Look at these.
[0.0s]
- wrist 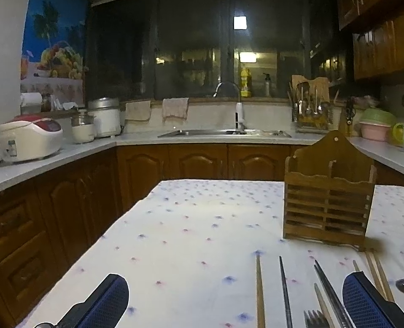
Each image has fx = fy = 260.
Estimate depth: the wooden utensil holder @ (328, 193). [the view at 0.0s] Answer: 0.36 meters
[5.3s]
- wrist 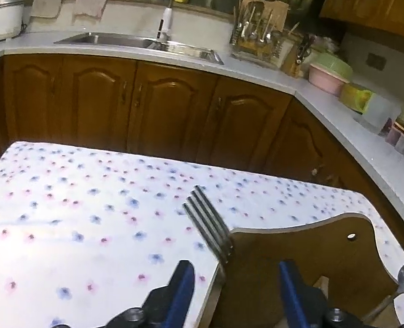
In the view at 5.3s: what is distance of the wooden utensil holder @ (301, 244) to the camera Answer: 0.15 meters
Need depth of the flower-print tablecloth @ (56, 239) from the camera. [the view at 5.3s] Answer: 0.27 meters
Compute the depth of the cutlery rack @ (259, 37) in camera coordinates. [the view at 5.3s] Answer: 1.29 meters
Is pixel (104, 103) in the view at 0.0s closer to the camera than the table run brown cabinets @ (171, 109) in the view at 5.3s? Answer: no
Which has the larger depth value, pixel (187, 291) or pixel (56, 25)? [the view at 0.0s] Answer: pixel (56, 25)
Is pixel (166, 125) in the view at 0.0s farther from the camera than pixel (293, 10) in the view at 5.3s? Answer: yes
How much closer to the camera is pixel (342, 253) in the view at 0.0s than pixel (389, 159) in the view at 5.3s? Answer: 0.35 meters
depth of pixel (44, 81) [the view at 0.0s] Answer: 1.69 meters
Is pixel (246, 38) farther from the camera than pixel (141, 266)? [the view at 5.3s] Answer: yes
